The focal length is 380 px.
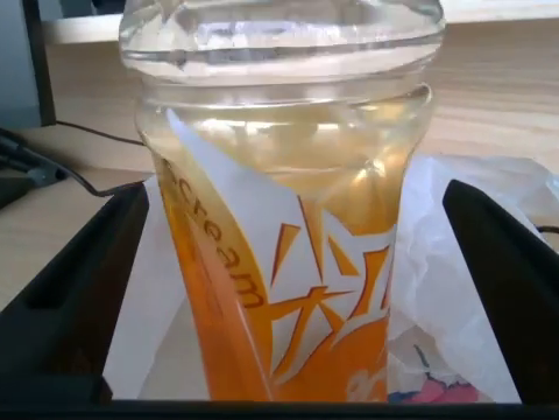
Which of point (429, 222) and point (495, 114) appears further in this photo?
point (495, 114)

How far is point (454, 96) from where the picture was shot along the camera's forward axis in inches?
12.79

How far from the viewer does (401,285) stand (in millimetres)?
221

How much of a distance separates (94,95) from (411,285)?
386 mm

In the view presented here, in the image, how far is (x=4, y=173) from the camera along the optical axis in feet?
1.542

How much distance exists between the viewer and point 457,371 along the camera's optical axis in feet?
0.650

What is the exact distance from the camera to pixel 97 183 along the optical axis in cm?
44.0

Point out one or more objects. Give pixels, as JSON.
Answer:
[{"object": "bottle", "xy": [285, 233]}]

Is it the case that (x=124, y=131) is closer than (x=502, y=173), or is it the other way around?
(x=502, y=173)

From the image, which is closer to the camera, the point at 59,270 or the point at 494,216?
the point at 59,270

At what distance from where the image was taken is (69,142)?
46.1 cm

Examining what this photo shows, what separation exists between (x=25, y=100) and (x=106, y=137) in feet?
0.520

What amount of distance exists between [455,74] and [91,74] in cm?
36.1

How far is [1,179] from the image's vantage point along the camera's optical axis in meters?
0.444

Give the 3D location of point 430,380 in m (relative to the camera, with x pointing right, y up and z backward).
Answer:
(0.077, -0.088, -0.198)

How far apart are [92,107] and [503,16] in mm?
402

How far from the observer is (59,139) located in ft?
1.522

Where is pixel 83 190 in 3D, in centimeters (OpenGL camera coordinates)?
(-22.6, 2.2, -43.3)
